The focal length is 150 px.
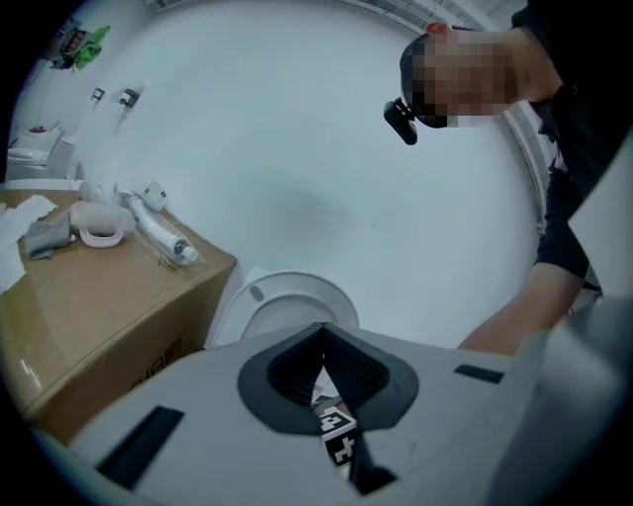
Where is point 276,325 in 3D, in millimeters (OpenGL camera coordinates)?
(-108, -191, -352)

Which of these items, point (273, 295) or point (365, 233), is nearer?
point (273, 295)

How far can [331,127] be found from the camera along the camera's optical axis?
0.483 m

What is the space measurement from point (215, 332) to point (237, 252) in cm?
41.9

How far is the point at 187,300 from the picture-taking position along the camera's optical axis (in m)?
0.284

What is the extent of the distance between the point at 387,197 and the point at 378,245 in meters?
0.199

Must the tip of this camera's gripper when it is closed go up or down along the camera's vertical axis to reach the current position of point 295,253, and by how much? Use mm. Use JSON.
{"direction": "up", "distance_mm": 45}

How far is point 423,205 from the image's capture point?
0.566 m

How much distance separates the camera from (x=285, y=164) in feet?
1.624

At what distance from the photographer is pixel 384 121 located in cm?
48.9

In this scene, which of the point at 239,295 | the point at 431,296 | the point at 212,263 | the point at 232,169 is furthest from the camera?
the point at 431,296

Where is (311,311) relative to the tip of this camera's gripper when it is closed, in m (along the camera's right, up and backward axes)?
(-0.027, -0.099, -0.248)

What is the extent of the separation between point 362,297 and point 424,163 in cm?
67.0

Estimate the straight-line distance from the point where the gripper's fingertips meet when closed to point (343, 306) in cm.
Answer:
26.8

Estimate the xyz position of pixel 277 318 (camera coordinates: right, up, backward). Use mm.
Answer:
(-104, -171, -350)

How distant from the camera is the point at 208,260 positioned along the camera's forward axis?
0.419 meters

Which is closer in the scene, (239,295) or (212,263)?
(239,295)

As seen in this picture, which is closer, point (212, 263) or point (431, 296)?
point (212, 263)

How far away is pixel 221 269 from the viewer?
431 mm

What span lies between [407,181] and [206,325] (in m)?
1.034

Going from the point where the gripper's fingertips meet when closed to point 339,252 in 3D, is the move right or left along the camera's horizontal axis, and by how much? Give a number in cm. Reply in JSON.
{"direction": "right", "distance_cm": 7.3}

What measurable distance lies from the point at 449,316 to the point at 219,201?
133.1 cm

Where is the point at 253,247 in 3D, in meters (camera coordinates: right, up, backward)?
(-0.244, 0.014, -0.534)

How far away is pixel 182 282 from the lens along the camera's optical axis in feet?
0.926

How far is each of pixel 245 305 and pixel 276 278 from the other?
0.101 metres

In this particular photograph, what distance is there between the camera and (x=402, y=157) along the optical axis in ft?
1.717

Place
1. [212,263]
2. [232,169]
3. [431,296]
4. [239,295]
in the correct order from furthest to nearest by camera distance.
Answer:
[431,296]
[232,169]
[212,263]
[239,295]
